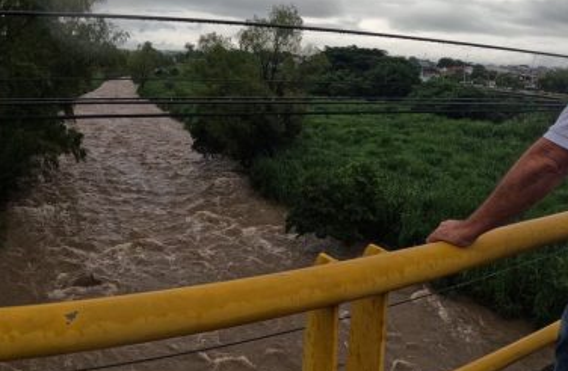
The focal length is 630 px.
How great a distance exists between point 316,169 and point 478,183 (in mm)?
4643

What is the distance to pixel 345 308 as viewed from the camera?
10.3m

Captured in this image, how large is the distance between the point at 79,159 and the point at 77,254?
227 inches

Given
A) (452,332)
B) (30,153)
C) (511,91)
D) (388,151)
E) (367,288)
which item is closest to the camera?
(367,288)

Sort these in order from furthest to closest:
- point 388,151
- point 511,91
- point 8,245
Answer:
1. point 388,151
2. point 8,245
3. point 511,91

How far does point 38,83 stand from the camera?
15034 millimetres

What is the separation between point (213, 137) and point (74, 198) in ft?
20.4

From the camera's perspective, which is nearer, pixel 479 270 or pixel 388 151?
pixel 479 270

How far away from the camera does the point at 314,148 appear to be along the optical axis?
23302 mm

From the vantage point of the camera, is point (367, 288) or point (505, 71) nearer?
point (367, 288)

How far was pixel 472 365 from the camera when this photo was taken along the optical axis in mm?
1820

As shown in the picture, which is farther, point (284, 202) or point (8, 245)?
point (284, 202)

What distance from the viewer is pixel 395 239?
14287 millimetres

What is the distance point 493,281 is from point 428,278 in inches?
410

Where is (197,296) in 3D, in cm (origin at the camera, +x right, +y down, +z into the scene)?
(-16, 21, 124)

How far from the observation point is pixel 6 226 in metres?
15.1

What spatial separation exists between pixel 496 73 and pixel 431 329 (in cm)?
430

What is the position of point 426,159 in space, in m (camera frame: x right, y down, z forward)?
(5.07, -0.95, 21.96)

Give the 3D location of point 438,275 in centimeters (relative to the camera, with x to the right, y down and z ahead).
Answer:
(37, 21, 149)

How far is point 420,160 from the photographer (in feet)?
70.3

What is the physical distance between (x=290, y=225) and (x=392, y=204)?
2.40 meters

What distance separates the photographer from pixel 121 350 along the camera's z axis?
33.5 ft

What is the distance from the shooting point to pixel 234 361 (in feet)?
31.2
